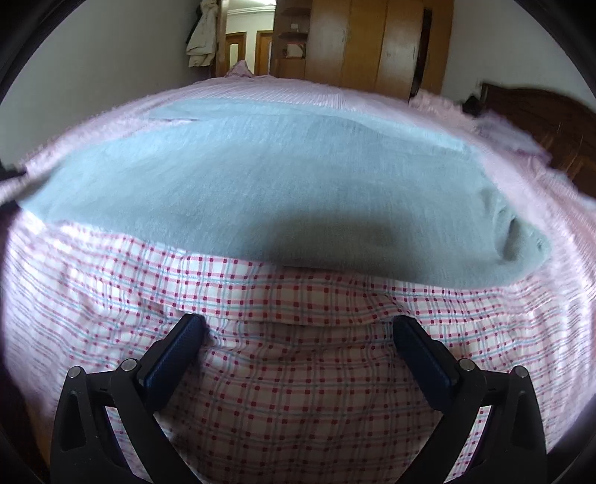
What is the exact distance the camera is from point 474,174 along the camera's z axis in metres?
0.219

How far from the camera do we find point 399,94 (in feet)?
6.114

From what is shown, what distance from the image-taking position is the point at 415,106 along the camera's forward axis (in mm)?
1028

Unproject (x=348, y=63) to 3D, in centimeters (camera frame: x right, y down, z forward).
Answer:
(55.6, -200.8, 179.7)

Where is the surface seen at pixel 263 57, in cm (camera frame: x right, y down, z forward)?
(-40.2, -237.3, 203.7)

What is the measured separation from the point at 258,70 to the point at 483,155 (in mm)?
2863

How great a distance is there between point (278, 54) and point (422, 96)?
1943 millimetres

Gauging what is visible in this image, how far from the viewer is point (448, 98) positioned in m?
1.597

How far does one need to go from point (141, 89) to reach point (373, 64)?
7.754ft

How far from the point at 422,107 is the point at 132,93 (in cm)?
232.2

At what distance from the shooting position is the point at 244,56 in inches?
79.47

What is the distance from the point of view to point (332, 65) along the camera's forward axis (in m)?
1.857

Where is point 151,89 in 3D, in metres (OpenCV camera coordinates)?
(-1.442, -1.602, 1.496)

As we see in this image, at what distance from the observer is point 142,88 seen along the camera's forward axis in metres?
1.381

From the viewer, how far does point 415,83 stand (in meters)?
1.721

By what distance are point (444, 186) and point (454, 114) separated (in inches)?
46.55

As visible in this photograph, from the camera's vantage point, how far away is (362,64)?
1767mm
